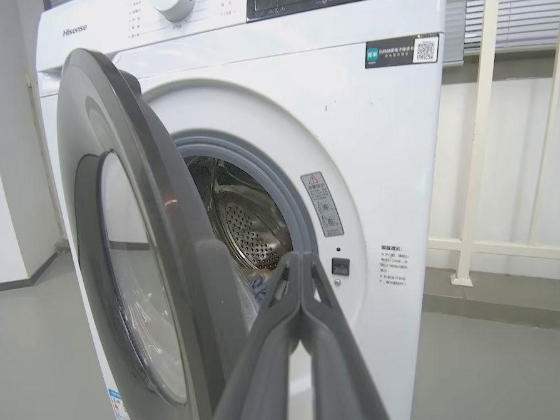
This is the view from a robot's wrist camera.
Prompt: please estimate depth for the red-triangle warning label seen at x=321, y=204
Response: Approximately 36.0 cm.

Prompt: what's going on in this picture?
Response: a gripper is pointed at a white front-loading washing machine with its round door hanging open in a room with a grey floor.

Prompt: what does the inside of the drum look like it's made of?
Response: it looks like shiny metal with little holes in it.

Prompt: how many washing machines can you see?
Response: there's just one.

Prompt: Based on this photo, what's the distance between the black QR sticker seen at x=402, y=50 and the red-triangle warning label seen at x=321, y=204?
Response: Around 17.7 cm.

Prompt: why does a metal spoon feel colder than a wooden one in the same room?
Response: metal conducts heat away from your hand faster than wood does.

